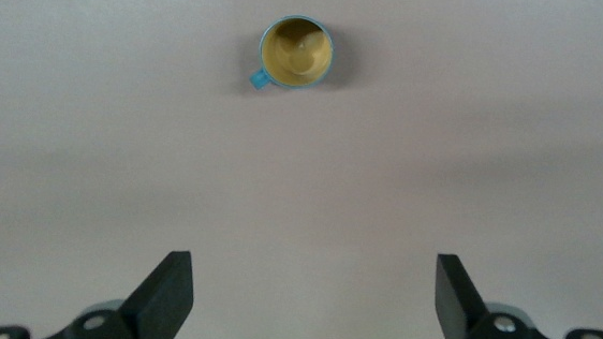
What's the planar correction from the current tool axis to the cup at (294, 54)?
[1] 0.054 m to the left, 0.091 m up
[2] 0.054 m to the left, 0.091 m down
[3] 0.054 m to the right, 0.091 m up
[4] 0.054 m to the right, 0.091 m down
[1] 0.054 m to the left, 0.091 m up
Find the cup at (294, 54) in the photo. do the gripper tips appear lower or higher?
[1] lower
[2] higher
[1] lower
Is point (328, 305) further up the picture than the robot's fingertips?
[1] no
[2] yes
[1] no
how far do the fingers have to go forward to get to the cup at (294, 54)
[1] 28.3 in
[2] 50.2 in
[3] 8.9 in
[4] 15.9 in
[4] 15.9 in
